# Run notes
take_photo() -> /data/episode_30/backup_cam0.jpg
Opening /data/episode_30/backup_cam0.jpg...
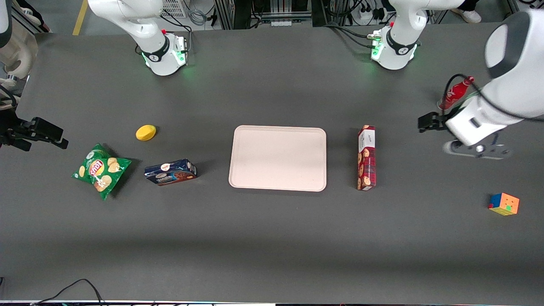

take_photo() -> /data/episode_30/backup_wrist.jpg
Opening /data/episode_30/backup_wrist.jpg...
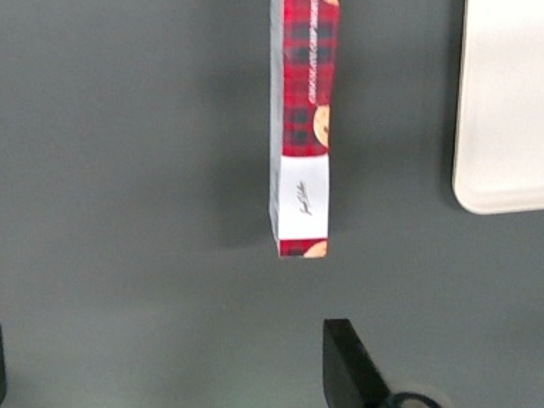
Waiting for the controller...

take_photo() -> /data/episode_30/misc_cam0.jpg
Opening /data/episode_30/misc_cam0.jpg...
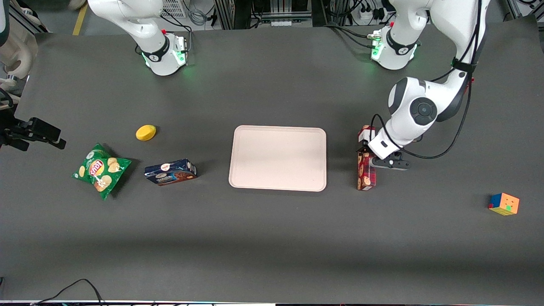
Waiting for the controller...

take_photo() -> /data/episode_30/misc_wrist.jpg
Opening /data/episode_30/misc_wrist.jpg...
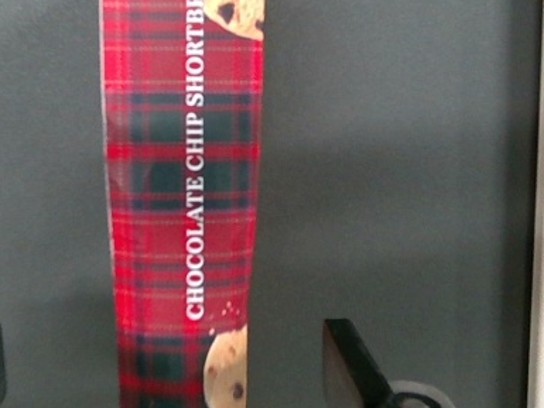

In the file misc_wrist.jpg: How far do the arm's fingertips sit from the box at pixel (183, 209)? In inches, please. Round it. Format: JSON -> {"estimate_in": 2}
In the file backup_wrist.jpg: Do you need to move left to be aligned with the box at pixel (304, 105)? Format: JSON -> {"estimate": false}
